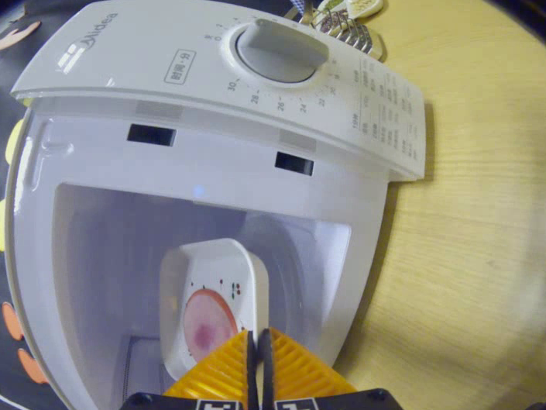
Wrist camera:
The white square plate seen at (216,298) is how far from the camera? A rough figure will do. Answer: 167 millimetres
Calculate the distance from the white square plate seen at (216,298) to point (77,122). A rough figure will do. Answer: 159 millimetres
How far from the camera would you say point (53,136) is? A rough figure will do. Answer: 83 millimetres
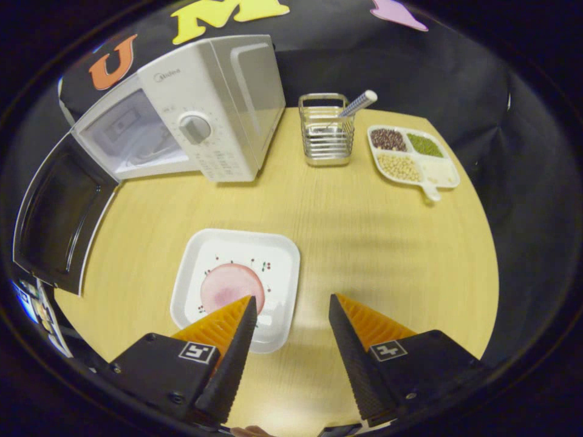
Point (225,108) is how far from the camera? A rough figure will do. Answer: 166 millimetres
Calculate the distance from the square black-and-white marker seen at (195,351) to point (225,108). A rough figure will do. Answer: 228 millimetres
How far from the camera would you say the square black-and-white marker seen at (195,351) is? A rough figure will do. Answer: 59 millimetres
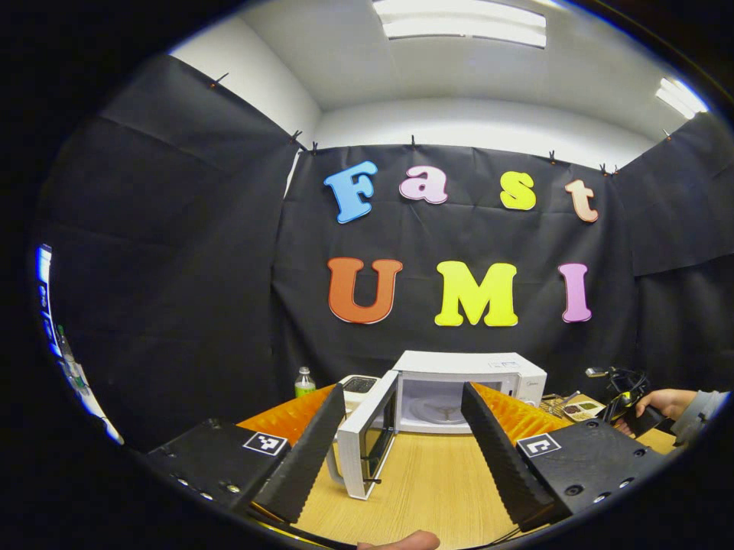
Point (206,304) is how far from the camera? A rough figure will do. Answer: 750 millimetres
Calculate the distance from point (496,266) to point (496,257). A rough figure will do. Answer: 45 millimetres
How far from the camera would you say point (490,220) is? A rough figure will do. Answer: 933 millimetres
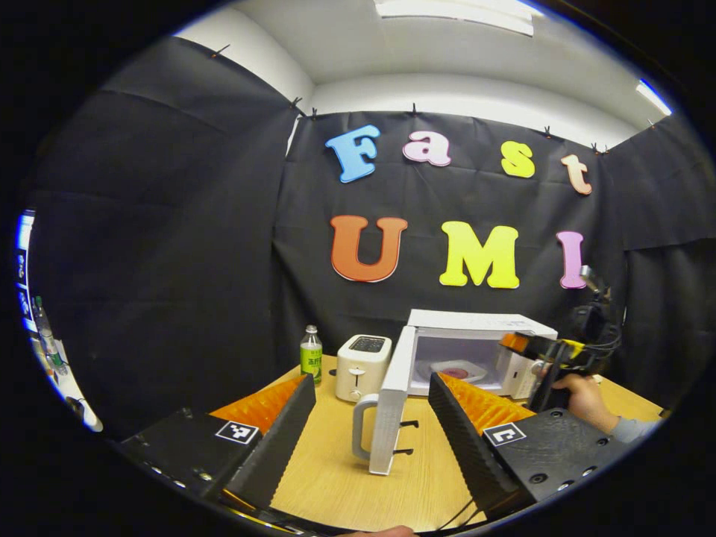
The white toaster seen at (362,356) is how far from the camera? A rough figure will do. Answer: 522 millimetres
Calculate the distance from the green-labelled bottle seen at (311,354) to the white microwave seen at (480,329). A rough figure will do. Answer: 433 millimetres
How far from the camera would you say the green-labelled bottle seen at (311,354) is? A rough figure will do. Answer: 582 millimetres
